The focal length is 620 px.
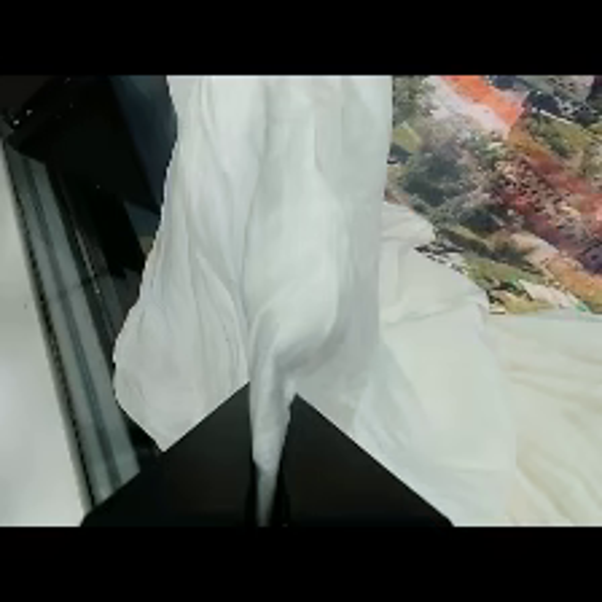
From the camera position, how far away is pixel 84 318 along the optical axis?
54.4 cm

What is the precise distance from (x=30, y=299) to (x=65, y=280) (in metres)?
0.036

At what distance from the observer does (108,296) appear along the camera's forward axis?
0.552 m

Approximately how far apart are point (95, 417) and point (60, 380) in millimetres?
54

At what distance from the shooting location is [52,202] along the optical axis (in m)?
0.651

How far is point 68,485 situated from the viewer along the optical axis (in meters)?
0.451

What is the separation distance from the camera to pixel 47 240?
0.618 meters

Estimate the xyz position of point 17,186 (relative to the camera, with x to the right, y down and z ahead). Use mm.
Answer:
(-269, -162, 682)

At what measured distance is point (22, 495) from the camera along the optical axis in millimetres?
453

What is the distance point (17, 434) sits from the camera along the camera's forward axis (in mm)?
487

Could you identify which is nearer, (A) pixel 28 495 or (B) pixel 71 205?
(A) pixel 28 495

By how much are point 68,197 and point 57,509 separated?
34.5 centimetres

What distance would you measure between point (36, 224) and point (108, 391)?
0.240 m

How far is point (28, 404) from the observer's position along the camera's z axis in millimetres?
502

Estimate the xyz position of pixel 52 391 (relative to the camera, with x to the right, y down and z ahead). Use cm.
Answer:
(-17.1, 4.7, 50.5)

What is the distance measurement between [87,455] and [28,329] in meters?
0.152

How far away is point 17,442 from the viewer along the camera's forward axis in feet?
1.583

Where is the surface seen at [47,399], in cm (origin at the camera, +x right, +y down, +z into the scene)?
(-17.4, 5.3, 50.1)

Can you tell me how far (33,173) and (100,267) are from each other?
0.637 feet
